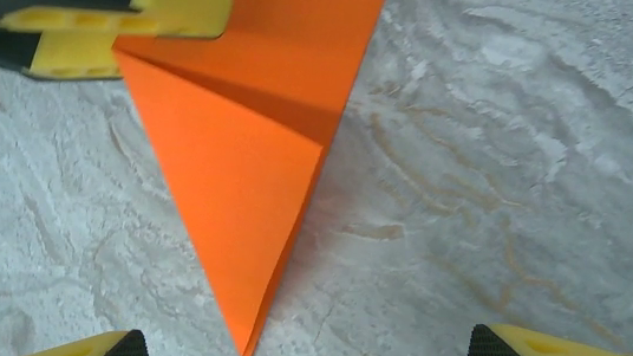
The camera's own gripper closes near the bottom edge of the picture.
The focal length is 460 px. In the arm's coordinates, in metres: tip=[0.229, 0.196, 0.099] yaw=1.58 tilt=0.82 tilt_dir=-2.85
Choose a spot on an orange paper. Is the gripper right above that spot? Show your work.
Orange paper: at (242, 193)
Where the gripper would land: (373, 342)
Gap right in the image ≈ -0.043 m
Gap up in the image ≈ 0.055 m
Image right, in the arm's axes = (cos(yaw), sin(yaw)) = (cos(1.58), sin(1.58)) = (-0.009, 1.000)
Image up, in the arm's axes = (-sin(yaw), cos(yaw)) = (-1.000, -0.009)
Move = gap right × image right + gap up × image up = -0.043 × (-0.009, 1.000) + 0.055 × (-1.000, -0.009) = (-0.055, -0.043) m
New position = tip + move = (0.229, 0.196) + (-0.055, -0.043) = (0.174, 0.153) m
Length of the move = √((-0.055)² + (-0.043)²) = 0.070 m
Lined up (within 0.02 m)? 0.070 ≥ 0.02, so no
